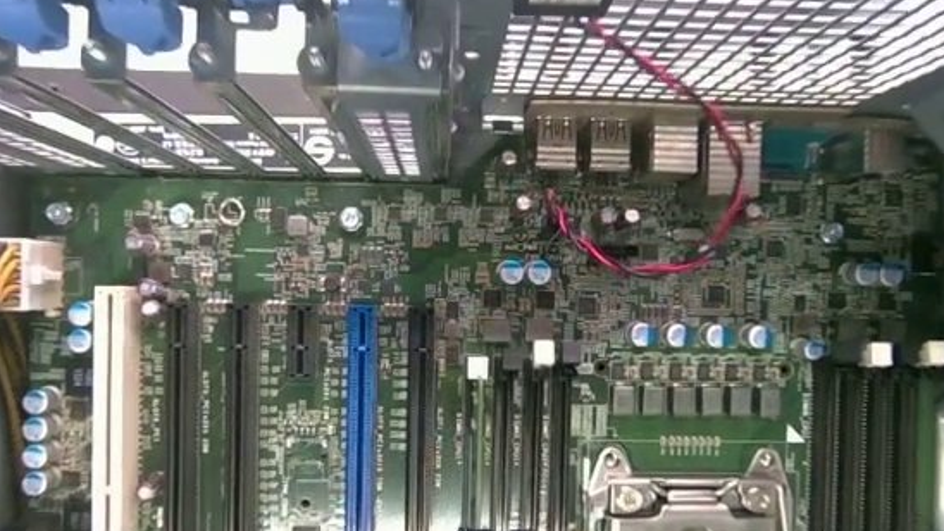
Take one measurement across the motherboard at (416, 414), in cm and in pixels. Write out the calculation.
Actual span ≈ 31.7 cm
Edge pixels: (27, 419), (926, 409)
Apparent span = √((926 − 27)² + (419 − 409)²) = 899 px
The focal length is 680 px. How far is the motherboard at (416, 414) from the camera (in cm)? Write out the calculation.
Distance = focal length × actual span / apparent span = 680 × 31.7 / 899 = 24.0 cm
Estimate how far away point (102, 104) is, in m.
0.150
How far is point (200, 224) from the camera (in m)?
0.237
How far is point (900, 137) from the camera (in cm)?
22.2
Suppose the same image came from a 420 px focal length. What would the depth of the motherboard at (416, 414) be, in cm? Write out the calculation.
Distance = focal length × actual span / apparent span = 420 × 31.7 / 899 = 14.8 cm
